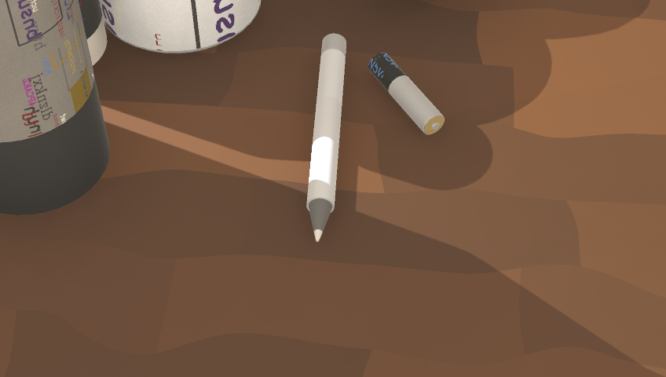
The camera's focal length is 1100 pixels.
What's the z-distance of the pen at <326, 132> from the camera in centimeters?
43.7 cm
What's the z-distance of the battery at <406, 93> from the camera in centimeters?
45.3 cm
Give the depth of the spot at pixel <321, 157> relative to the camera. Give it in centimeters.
42.8 cm
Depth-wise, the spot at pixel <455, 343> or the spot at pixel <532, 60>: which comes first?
the spot at pixel <455, 343>
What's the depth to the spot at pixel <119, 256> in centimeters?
40.8 cm
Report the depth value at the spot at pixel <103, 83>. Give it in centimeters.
47.1 cm
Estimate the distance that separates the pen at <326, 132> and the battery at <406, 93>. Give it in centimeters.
4.0 cm
